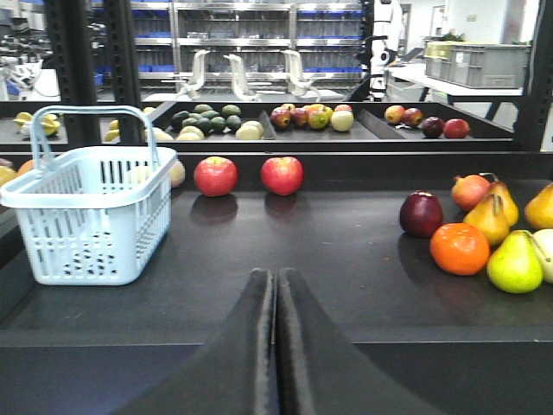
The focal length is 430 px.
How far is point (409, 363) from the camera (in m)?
0.43
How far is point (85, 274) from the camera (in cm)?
62.0
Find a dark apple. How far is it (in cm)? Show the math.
Pixel: (421, 213)
Opposite edges: (421, 190), (421, 237)
Apparent size = 237 - 190 = 47 px
True size ≈ 8.4 cm
Depth = focal length * true size / apparent size = 430 * 8.4 / 47 = 76.9 cm
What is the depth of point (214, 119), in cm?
158.2
